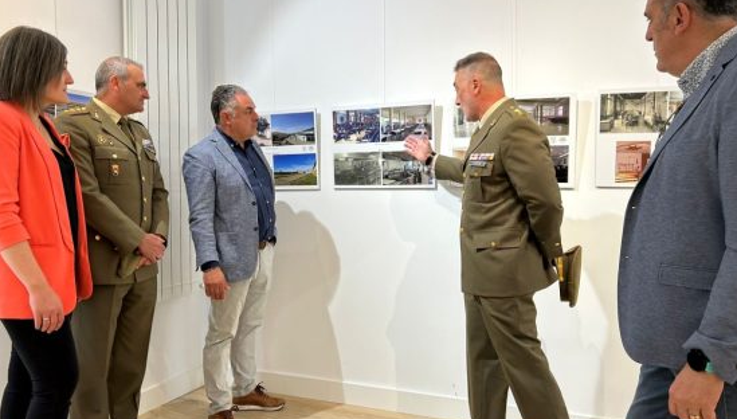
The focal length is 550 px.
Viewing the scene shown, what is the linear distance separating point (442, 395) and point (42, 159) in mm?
2236

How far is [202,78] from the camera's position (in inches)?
137

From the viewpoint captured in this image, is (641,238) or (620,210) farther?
(620,210)

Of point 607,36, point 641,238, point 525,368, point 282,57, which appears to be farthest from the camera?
point 282,57

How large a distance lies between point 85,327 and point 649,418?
6.96ft

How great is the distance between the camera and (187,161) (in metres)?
2.74

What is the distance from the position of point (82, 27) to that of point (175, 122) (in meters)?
0.68

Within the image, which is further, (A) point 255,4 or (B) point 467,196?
(A) point 255,4

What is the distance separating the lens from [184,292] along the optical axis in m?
3.27

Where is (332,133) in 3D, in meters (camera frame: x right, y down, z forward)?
(-0.21, -0.44, 3.21)

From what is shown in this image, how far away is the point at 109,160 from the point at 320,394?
1812mm

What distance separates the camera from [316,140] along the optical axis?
10.6ft

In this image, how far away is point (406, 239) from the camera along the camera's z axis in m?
3.04

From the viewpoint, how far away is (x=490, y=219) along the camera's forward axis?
225 centimetres

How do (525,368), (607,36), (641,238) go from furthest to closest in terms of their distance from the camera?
(607,36) > (525,368) > (641,238)

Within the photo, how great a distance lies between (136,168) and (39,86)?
703 millimetres

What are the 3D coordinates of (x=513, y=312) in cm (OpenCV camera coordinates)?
(58, 41, 222)

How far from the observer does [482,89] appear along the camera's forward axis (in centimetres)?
239

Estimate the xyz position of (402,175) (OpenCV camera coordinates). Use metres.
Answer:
(0.19, -0.19, 3.03)

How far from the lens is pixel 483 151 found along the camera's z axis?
2.26 metres

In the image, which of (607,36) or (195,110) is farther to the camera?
(195,110)

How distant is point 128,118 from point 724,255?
7.90 feet

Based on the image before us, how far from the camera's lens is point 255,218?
9.31 ft
